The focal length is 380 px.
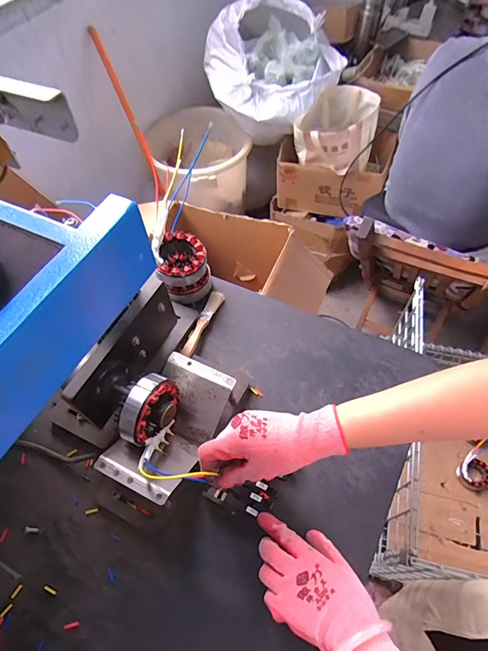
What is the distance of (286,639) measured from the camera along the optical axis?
360mm

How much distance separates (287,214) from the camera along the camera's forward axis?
4.815 feet

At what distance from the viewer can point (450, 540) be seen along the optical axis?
0.946m

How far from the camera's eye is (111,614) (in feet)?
1.243

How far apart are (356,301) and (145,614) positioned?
52.69 inches

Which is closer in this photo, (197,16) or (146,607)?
(146,607)

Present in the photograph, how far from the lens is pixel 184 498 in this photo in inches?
17.42

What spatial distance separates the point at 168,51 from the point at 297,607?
1.706 metres

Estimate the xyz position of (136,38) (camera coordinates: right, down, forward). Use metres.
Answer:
(-0.353, -0.918, 1.395)

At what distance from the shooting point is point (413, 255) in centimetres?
89.4

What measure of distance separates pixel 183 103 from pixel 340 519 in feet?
5.260

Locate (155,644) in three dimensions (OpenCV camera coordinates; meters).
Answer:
(-0.097, 0.348, 0.359)

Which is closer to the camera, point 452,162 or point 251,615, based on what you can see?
point 251,615

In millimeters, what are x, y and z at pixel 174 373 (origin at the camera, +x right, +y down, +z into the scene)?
(-94, 69, 500)

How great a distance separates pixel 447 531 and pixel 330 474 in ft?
2.509

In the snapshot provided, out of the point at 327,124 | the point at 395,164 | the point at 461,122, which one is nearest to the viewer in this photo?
the point at 461,122

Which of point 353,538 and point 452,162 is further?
point 452,162

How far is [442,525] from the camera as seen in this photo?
0.972 meters

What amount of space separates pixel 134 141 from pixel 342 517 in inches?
55.90

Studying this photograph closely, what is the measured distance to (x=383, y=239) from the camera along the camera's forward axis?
90.6cm

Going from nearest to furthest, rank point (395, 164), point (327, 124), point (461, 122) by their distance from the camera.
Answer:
point (461, 122) → point (395, 164) → point (327, 124)

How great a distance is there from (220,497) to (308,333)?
286 millimetres

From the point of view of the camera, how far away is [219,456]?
36.1 centimetres
